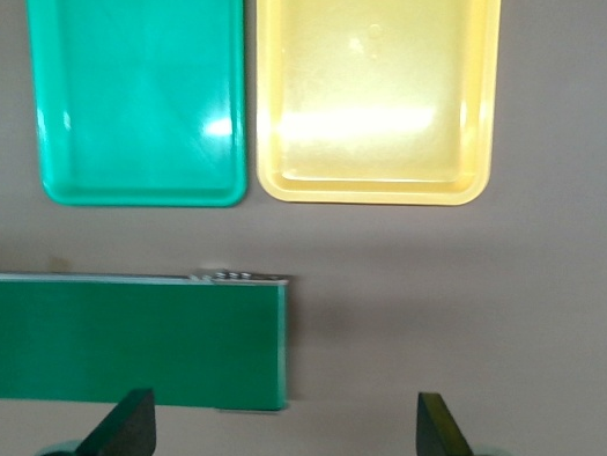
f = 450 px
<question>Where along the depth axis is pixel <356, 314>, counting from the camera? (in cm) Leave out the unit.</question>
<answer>56.3</answer>
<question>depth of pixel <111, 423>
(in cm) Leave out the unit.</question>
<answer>12.6</answer>
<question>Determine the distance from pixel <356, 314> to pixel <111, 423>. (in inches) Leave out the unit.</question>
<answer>18.0</answer>
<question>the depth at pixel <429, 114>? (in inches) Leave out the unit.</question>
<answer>20.7</answer>
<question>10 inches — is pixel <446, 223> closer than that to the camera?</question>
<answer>No.</answer>
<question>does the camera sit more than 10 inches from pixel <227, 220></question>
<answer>Yes.</answer>
